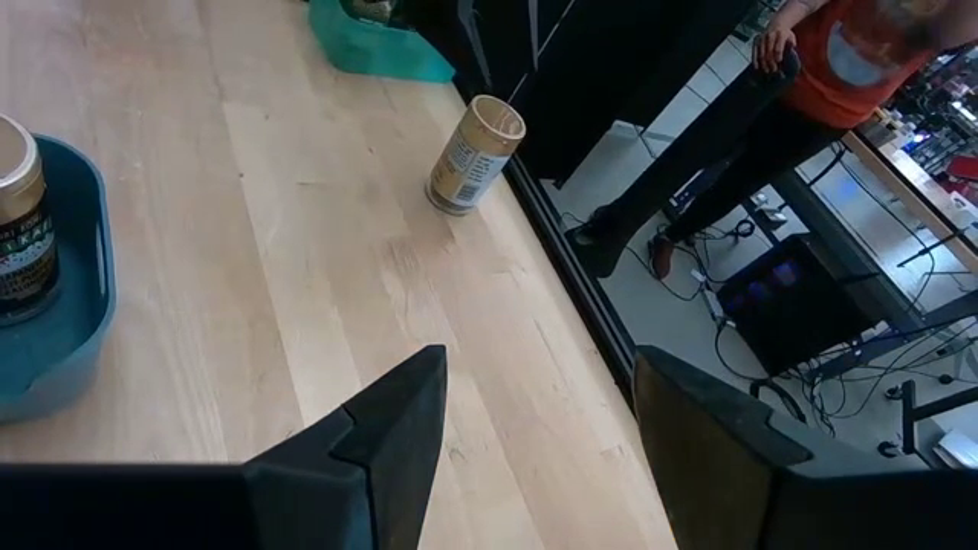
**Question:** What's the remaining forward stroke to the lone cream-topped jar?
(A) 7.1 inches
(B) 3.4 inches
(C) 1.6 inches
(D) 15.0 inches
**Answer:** (D) 15.0 inches

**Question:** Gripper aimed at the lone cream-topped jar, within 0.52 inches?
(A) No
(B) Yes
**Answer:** (A) No

